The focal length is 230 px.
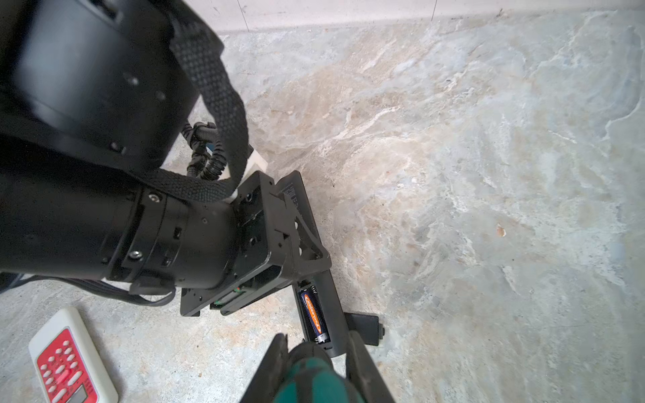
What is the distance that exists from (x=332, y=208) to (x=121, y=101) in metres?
0.21

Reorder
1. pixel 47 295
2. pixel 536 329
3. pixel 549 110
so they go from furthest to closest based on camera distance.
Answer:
pixel 47 295
pixel 549 110
pixel 536 329

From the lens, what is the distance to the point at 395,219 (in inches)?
9.73

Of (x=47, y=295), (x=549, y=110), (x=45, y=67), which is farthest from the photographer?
(x=47, y=295)

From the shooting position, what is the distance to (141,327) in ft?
0.85

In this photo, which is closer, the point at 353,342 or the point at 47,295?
the point at 353,342

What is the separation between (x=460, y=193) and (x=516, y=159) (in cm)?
7.1

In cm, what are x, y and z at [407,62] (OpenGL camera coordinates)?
(13.7, 20.6, -32.2)

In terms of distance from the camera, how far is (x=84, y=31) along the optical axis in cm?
6.8

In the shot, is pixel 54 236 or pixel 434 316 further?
pixel 434 316

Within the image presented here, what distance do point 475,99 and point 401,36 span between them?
0.491ft

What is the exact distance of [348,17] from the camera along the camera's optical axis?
39.4cm

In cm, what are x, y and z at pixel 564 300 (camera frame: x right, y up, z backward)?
(21.9, -6.7, -19.5)

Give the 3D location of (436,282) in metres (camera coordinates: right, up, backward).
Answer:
(0.122, -0.059, -0.218)

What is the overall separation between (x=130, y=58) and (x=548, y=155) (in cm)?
35.3

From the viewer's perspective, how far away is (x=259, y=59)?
1.270 feet

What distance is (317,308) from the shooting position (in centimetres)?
21.5

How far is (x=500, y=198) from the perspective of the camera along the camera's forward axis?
0.23 m

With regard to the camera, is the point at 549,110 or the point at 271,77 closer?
the point at 549,110

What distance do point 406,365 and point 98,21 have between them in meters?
0.27

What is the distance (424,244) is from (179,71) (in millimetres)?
236

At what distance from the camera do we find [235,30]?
447 mm

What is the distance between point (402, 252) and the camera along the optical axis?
0.766 ft
